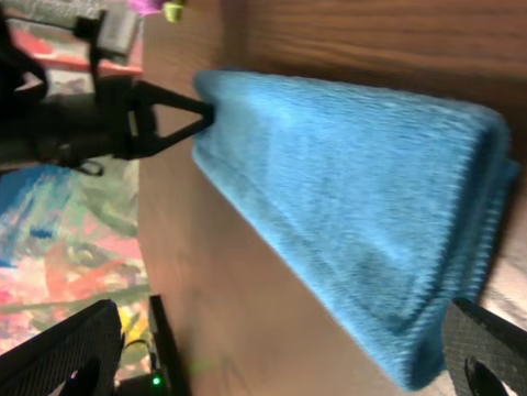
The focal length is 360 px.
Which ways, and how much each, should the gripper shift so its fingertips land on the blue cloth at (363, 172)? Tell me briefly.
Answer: Shift 36 millimeters right, 19 millimeters up and 66 millimeters forward.
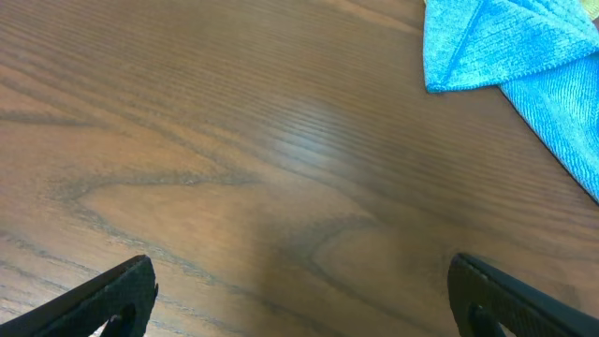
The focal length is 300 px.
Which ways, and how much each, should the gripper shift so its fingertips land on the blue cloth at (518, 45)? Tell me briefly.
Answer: Shift 179 millimeters right, 60 millimeters up and 193 millimeters forward.
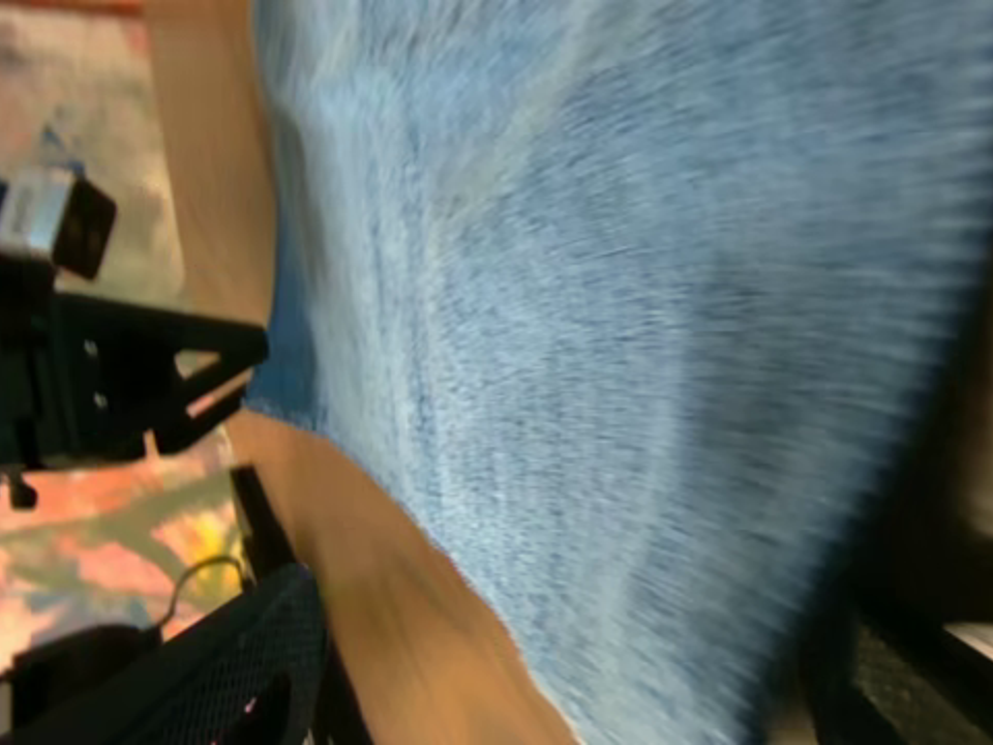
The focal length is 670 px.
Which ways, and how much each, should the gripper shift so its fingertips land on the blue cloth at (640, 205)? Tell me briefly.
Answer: Shift 14 millimeters right, 50 millimeters up and 39 millimeters forward.
